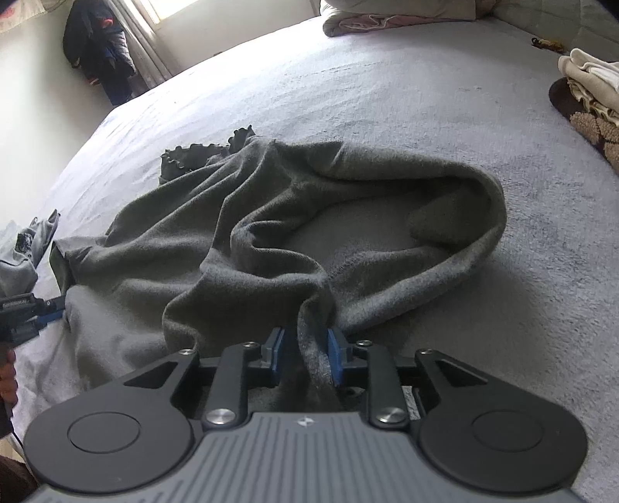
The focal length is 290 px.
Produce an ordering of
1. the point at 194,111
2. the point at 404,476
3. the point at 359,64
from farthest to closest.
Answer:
the point at 194,111, the point at 359,64, the point at 404,476

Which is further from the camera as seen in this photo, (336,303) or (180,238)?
(180,238)

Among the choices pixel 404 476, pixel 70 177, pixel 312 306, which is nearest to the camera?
pixel 404 476

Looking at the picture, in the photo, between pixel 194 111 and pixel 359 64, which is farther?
pixel 194 111

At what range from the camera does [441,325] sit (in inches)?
5.98

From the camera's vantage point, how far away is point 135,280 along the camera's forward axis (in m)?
0.233

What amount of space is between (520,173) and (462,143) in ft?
0.215

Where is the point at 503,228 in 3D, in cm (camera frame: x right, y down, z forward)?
(11.0, -1.9, 13.2)

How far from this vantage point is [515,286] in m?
0.144

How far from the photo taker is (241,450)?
0.153 feet

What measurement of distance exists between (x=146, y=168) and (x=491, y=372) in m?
0.585

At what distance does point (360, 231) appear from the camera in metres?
0.209

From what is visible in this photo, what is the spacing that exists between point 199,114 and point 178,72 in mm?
2224

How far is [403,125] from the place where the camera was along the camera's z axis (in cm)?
27.2

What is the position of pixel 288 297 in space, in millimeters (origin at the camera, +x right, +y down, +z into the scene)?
(-8, 17, 143)

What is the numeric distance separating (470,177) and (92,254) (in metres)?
0.357

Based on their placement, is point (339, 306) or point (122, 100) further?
point (122, 100)

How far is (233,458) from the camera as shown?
0.044m

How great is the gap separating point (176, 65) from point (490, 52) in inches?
103.95

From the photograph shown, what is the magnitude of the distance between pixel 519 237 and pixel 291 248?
6.72 inches

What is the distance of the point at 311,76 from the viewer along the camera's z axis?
17.87 inches

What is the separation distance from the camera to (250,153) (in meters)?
0.255

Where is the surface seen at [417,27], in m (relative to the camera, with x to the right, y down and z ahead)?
(0.291, -0.611, 0.518)
